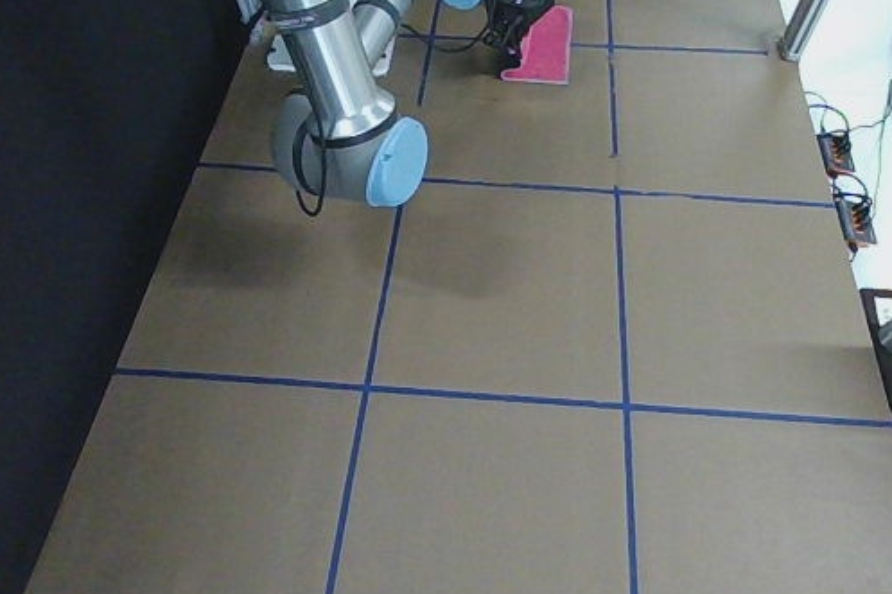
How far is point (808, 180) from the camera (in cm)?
125.2
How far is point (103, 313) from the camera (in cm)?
116.4
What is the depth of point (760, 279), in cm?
112.8
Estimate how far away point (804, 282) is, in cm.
112.3
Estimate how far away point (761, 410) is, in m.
1.005
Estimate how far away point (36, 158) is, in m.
0.941
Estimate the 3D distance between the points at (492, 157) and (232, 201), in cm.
49.1
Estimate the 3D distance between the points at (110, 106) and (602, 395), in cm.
93.1
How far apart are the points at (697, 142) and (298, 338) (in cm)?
82.5
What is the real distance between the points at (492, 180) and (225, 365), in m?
0.555
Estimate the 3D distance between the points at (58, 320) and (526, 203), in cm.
78.5
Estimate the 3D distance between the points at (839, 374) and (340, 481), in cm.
77.3
